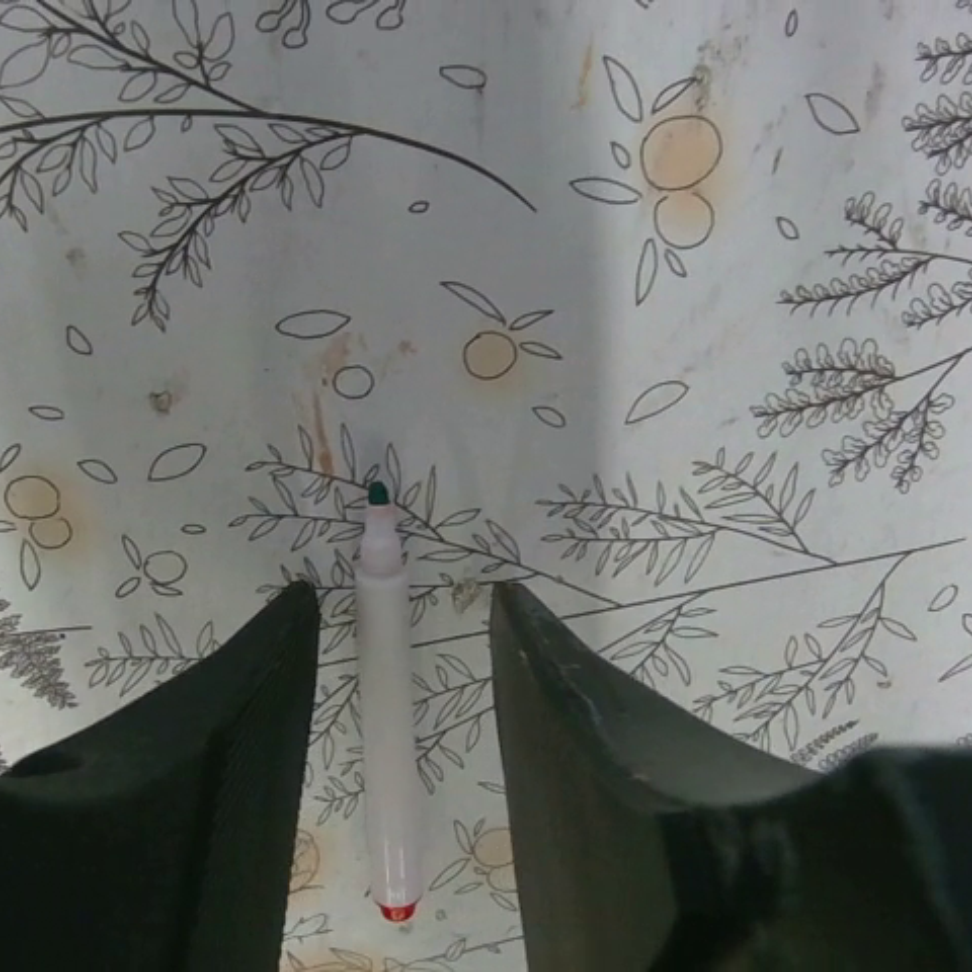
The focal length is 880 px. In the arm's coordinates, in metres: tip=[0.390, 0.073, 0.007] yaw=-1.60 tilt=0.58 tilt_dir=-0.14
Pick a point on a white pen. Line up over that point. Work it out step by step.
White pen: at (379, 572)
Spot straight below the gripper: (404, 601)
Offset right in the image ≈ -0.004 m
Offset up in the image ≈ 0.006 m
Image right, in the arm's axes = (cos(yaw), sin(yaw)) = (cos(-1.60), sin(-1.60)) = (-0.029, -1.000)
Image up, in the arm's axes = (-sin(yaw), cos(yaw)) = (1.000, -0.029)
Move = offset right × image right + offset up × image up = -0.004 × (-0.029, -1.000) + 0.006 × (1.000, -0.029) = (0.006, 0.004) m
Goal = tip + move = (0.390, 0.073) + (0.006, 0.004) = (0.396, 0.077) m
Distance to move = √(0.006² + 0.004²) = 0.007 m
Lined up before the move (within 0.02 m)? 0.007 < 0.02, so yes
